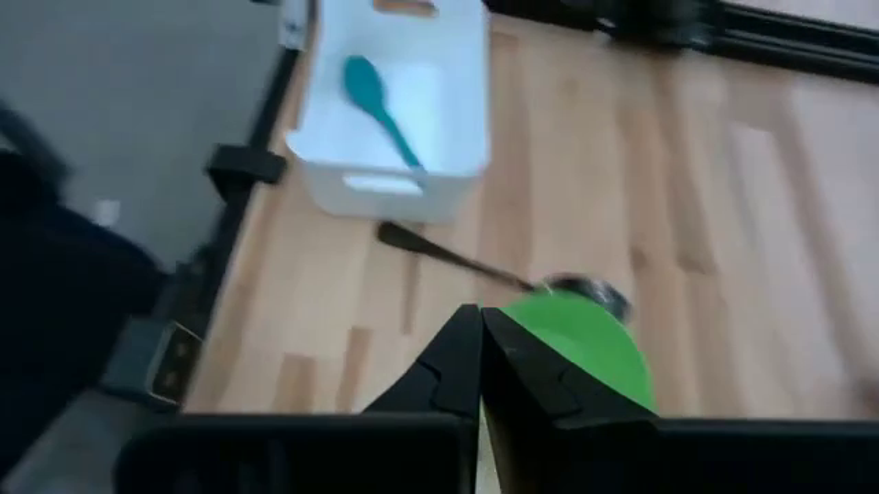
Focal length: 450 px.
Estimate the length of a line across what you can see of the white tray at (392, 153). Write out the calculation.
Physical span: about 14.0 cm
Opposite edges: (300, 112), (488, 112)
Span in the image = 488 - 300 = 188 px
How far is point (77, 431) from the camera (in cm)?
27.8
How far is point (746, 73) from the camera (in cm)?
51.1
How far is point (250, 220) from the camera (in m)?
0.35
